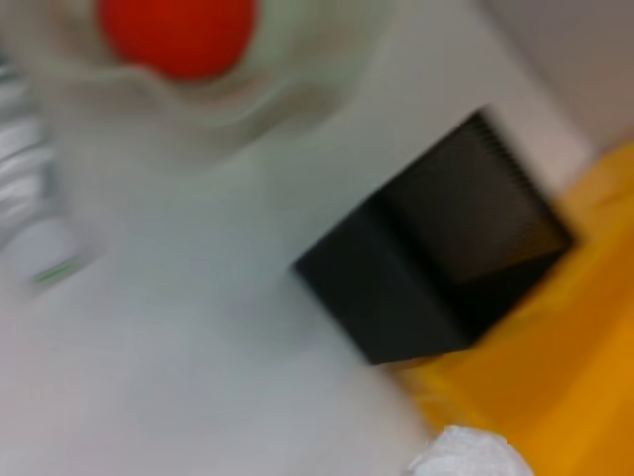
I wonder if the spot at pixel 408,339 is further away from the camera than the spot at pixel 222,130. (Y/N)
N

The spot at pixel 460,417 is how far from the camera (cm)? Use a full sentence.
The estimated depth of the spot at pixel 460,417 from the camera is 28.7 centimetres.

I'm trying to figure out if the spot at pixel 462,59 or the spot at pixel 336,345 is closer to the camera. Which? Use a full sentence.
For the spot at pixel 462,59 versus the spot at pixel 336,345, closer to the camera is the spot at pixel 336,345.

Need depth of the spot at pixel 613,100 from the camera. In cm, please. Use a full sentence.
From the viewpoint of this photo, the spot at pixel 613,100 is 37.3 centimetres away.

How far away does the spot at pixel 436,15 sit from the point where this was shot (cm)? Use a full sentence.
The range from the camera to the spot at pixel 436,15 is 39.8 centimetres.

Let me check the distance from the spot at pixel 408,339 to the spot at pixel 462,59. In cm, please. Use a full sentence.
distance from the spot at pixel 408,339 to the spot at pixel 462,59 is roughly 21.7 centimetres

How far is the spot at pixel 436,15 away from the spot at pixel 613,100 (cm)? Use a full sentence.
Going straight from the spot at pixel 436,15 to the spot at pixel 613,100 covers 12.4 centimetres.

